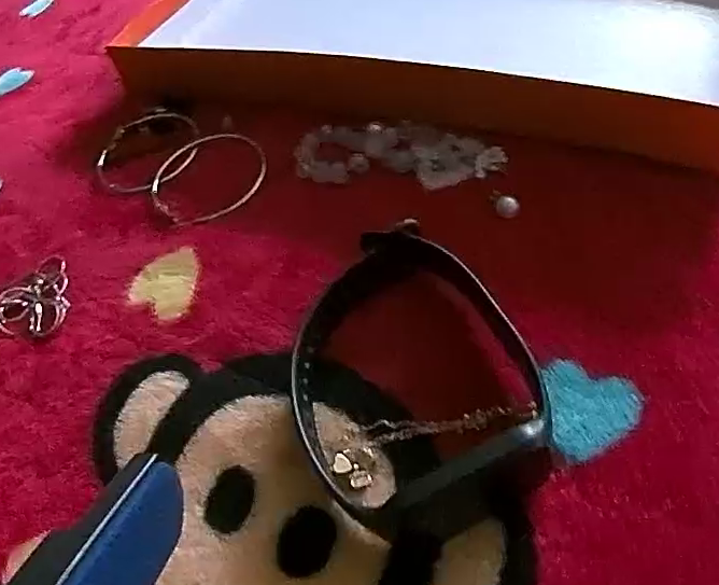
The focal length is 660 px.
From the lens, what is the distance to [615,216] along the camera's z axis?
0.690ft

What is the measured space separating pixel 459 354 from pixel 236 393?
0.068 meters

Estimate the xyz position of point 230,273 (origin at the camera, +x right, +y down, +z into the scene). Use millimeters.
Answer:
(-45, -6, 228)

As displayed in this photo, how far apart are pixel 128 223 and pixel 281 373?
10.3 centimetres

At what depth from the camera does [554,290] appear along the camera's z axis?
198mm

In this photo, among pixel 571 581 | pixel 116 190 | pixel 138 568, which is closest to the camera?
pixel 138 568

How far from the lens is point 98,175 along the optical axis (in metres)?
0.280

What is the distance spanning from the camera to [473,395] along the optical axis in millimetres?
182

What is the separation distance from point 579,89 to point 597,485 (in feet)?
0.423

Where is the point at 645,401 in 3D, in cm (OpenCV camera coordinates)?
(7.8, 3.1, 16.9)

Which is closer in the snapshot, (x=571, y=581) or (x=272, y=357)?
(x=571, y=581)

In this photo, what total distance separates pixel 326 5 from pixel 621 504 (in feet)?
0.953

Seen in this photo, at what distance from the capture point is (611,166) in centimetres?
22.4

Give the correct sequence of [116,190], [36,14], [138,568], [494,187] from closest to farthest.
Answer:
1. [138,568]
2. [494,187]
3. [116,190]
4. [36,14]

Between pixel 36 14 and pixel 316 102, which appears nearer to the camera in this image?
pixel 316 102

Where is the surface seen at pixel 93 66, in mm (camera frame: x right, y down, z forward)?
(-162, -131, 356)

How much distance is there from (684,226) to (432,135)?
0.101 metres

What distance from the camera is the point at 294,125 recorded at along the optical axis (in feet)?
0.890

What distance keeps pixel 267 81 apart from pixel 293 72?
0.66 inches

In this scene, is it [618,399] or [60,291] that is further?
[60,291]

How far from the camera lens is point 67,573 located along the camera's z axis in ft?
0.257

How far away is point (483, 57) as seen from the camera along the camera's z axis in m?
0.276

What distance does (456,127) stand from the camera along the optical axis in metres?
0.248
